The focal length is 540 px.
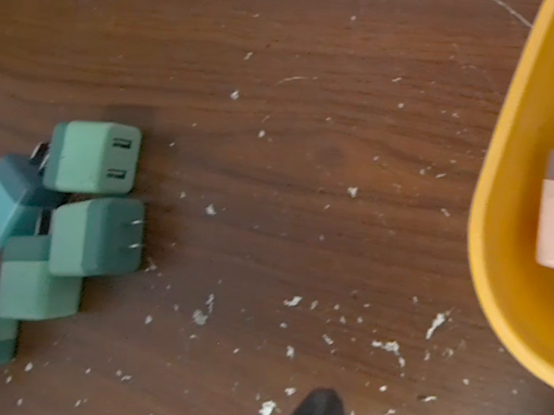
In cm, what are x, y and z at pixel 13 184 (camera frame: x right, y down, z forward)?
(-16.4, -2.0, 45.1)

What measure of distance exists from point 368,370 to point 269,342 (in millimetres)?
64

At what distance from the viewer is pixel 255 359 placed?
339 mm

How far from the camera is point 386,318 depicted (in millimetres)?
289

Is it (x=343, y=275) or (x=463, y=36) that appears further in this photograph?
(x=343, y=275)

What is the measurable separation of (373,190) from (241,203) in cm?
9.2

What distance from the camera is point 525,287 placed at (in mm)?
211

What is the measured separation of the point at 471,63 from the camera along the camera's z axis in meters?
0.27

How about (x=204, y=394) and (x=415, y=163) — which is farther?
(x=204, y=394)

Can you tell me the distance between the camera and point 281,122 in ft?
1.14

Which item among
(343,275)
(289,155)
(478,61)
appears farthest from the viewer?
(289,155)

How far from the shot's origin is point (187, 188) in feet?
1.28

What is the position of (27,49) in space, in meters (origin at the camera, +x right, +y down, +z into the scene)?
(-0.189, -0.124, 0.521)

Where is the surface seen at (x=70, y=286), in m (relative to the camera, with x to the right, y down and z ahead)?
(-0.120, 0.042, 0.424)

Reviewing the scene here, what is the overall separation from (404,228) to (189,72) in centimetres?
19.7

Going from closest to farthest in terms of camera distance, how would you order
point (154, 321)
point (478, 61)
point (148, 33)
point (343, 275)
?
1. point (478, 61)
2. point (343, 275)
3. point (154, 321)
4. point (148, 33)

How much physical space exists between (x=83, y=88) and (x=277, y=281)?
0.754ft

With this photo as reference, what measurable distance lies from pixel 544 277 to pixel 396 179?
9.8cm

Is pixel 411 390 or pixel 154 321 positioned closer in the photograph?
pixel 411 390

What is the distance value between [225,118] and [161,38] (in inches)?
3.57

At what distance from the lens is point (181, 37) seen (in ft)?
1.36

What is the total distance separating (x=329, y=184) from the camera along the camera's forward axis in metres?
0.32

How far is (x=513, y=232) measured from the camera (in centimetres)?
20.8
